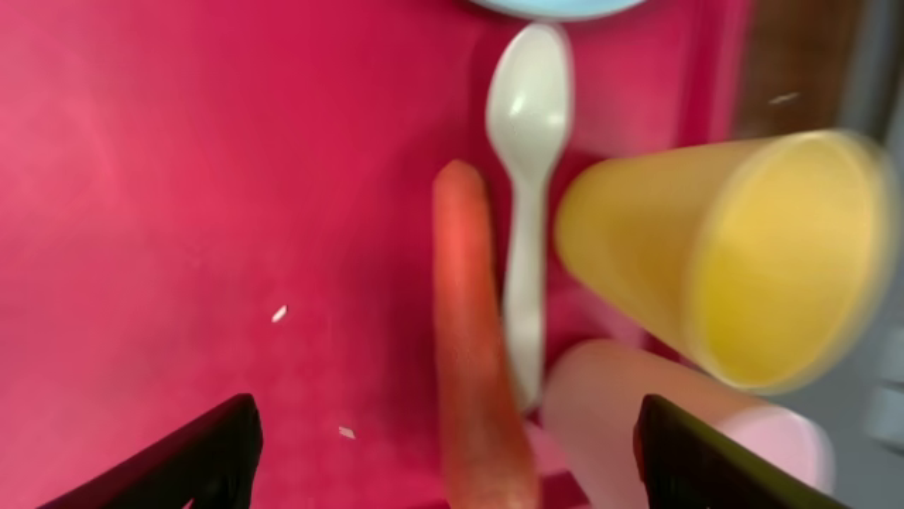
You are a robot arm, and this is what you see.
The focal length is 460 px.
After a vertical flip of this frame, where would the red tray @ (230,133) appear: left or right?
left

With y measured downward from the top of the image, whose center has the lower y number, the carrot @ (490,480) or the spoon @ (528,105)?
the spoon

